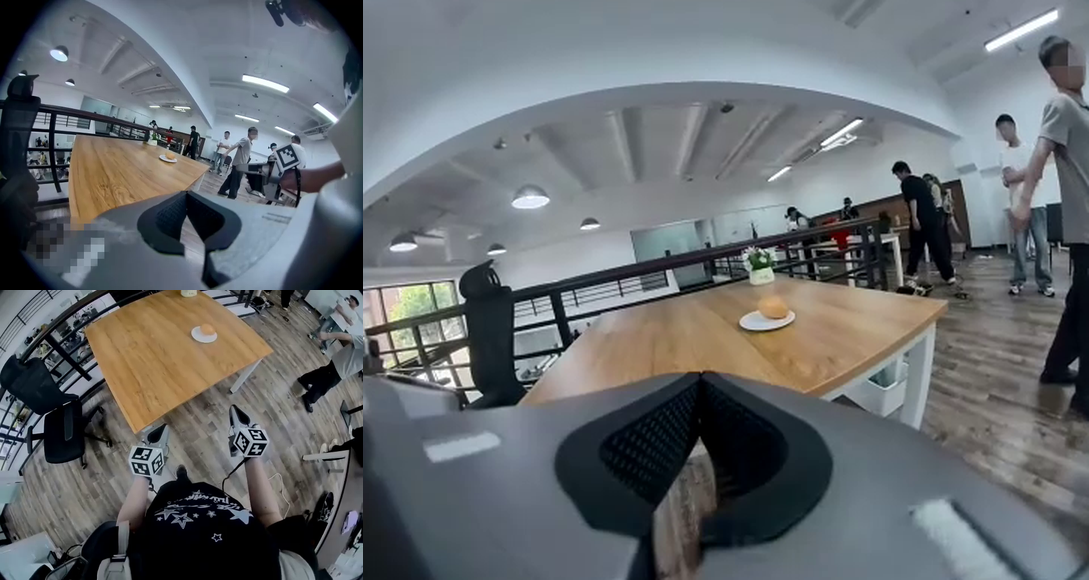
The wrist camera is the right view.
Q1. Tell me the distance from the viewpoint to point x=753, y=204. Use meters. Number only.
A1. 6.780

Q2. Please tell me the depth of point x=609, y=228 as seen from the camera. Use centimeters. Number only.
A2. 581.1

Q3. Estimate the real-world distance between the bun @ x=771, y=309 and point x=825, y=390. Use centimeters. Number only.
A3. 29.9

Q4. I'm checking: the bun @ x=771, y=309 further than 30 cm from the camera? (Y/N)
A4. Y.

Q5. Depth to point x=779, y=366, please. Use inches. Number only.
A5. 16.4

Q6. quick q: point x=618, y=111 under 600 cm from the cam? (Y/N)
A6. Y.

